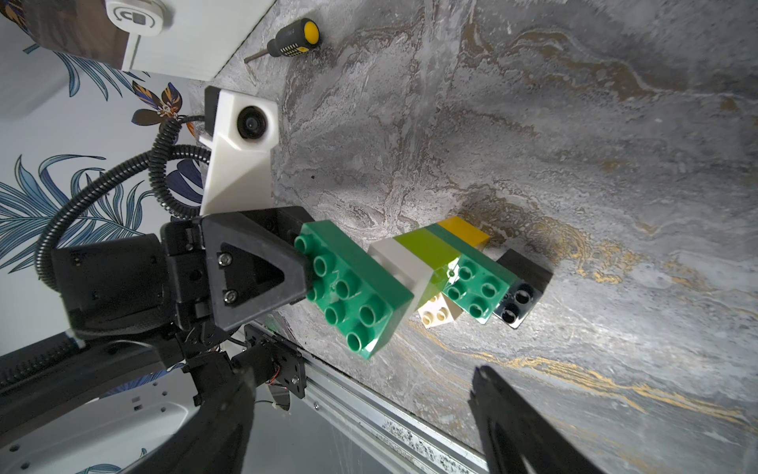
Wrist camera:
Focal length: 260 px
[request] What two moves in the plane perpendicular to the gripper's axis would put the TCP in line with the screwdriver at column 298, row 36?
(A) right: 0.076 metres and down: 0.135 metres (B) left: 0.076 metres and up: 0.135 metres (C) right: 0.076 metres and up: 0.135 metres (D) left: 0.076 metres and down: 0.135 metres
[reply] (B)
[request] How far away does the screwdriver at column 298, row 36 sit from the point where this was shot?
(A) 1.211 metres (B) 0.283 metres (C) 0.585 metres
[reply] (B)
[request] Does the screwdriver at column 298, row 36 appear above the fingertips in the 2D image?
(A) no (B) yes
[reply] (B)
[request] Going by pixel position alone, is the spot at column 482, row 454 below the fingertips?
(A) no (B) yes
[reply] (B)
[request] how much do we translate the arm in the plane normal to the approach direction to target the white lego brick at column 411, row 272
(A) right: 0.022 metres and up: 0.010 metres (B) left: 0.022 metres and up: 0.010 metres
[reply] (A)
